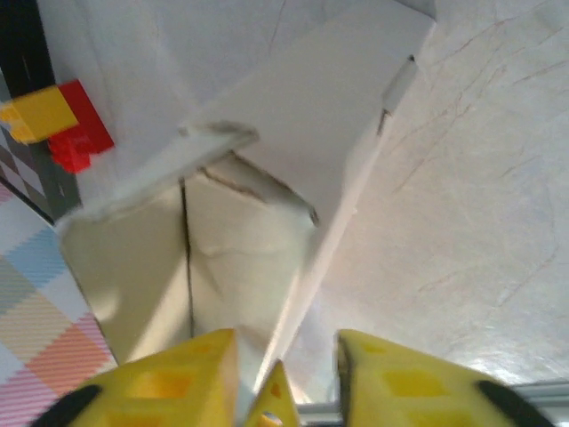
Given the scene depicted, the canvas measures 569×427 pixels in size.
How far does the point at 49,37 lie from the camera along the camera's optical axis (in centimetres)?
28.8

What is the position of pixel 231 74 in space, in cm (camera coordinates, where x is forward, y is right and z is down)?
(21.1, -3.0, -8.5)

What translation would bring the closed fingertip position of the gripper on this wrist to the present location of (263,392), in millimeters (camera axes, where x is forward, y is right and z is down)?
(66, -9, 46)

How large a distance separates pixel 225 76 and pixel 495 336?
9.26 inches

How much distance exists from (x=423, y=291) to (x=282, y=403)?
0.123 meters

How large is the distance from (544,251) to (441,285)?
6.1 centimetres

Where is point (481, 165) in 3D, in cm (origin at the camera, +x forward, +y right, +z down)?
(16.4, 9.5, -2.4)

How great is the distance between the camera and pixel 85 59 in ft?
0.913

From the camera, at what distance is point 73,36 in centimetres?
27.0

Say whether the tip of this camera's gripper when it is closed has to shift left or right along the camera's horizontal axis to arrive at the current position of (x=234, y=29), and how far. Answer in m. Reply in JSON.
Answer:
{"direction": "left", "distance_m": 0.027}

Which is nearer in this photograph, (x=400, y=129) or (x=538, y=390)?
(x=400, y=129)

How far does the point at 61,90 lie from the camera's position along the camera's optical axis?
291 millimetres

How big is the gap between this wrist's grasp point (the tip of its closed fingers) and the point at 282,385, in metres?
0.084

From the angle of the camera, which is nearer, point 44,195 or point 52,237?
point 44,195

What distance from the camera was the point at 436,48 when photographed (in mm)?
146

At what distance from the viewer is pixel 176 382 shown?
7.1 centimetres

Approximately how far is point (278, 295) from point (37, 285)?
69.9cm

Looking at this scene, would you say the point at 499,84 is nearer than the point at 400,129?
Yes

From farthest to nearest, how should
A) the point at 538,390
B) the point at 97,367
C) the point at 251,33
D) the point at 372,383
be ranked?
the point at 97,367
the point at 538,390
the point at 251,33
the point at 372,383

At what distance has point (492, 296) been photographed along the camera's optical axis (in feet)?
0.666

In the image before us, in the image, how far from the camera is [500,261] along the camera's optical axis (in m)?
0.187

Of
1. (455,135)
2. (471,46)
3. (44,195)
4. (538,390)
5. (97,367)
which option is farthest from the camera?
(97,367)

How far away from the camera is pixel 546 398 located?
0.227 meters

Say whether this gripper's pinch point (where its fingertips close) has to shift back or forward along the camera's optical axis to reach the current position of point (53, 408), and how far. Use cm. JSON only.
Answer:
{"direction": "back", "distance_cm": 3.5}

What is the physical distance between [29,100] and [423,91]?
289 mm

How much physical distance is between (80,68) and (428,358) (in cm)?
33.2

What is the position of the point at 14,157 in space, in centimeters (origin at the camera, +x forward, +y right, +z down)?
(37.8, -29.1, -6.2)
